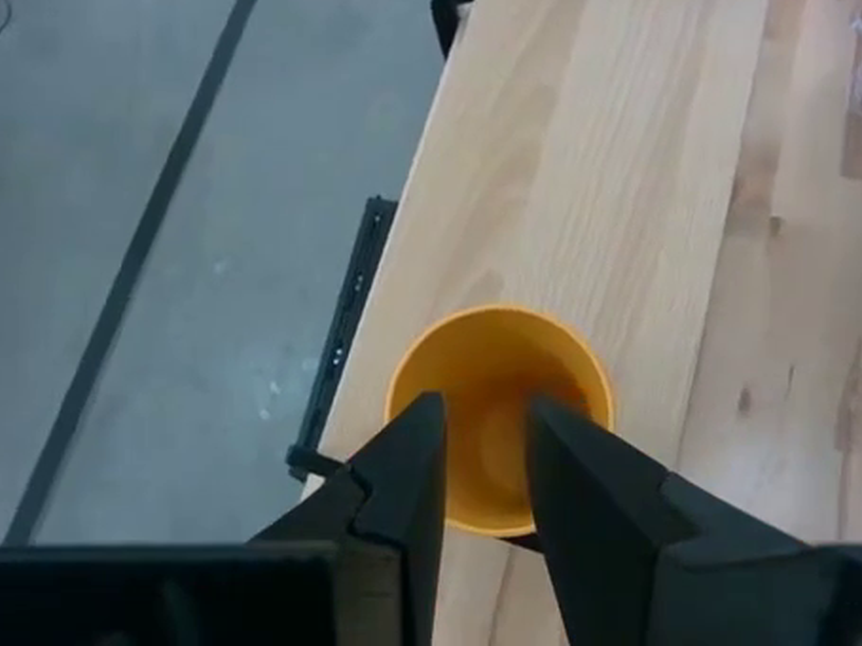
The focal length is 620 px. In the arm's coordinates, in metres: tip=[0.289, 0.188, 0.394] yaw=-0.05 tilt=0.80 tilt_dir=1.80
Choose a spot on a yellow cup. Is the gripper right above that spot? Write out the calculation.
Yellow cup: at (497, 353)
Going straight down, the gripper lands at: (591, 541)
Gap right in the image ~ -0.022 m
Gap up in the image ~ 0.063 m
Image right, in the arm's axes = (cos(yaw), sin(yaw)) = (cos(-0.05), sin(-0.05)) = (0.999, -0.050)
Image up, in the arm's axes = (-sin(yaw), cos(yaw)) = (0.050, 0.999)
Move = gap right * image right + gap up * image up = -0.022 * (0.999, -0.050) + 0.063 * (0.050, 0.999) = (-0.019, 0.064) m
Target = tip + move = (0.289, 0.188) + (-0.019, 0.064) = (0.270, 0.252) m
Length of the move = sqrt((-0.019)**2 + 0.064**2) = 0.067 m
Lined up (within 0.02 m)? 0.067 >= 0.02, so no
